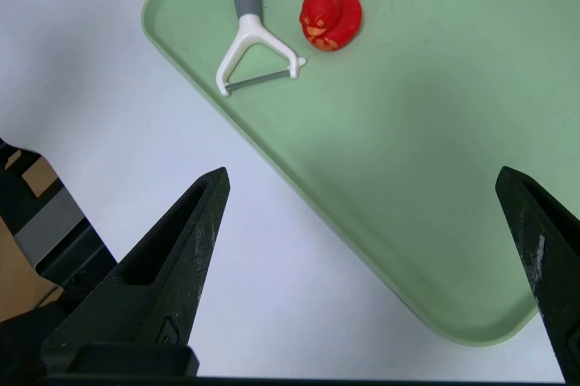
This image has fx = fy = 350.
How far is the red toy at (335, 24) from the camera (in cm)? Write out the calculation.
True size ≈ 4.2 cm
Edge pixels: (301, 24), (360, 24)
Size in the image = 360 - 301 = 59 px
Depth = focal length · true size / size in the image = 350 · 4.2 / 59 = 24.9 cm
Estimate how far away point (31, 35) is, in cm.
34.6
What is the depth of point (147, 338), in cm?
6.5
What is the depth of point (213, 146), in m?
0.275
